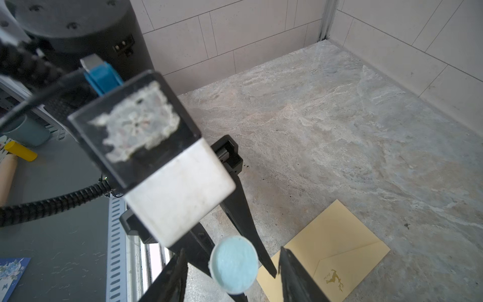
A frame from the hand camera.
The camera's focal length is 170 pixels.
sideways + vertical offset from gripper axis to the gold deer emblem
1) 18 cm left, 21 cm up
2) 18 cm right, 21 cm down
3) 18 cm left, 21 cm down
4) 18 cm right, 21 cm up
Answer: 2)
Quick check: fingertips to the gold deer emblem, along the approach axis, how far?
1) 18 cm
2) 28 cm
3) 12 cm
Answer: 3)
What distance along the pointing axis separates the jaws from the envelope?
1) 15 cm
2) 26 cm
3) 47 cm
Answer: 1)
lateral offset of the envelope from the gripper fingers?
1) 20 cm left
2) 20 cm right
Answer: 2)
